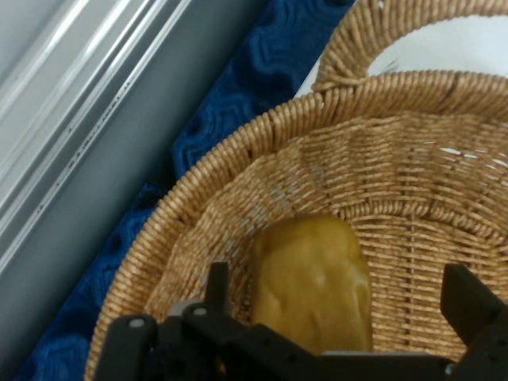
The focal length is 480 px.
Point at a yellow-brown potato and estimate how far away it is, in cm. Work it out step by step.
Pixel: (313, 282)
Edge pixels: (253, 284), (371, 284)
Size in the image = 371 - 253 = 118 px
Actual size ≈ 5.0 cm
Depth = focal length · actual size / size in the image = 480 · 5.0 / 118 = 20.3 cm
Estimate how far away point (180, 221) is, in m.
0.20
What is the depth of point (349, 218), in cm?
25.3
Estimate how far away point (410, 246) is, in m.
0.25
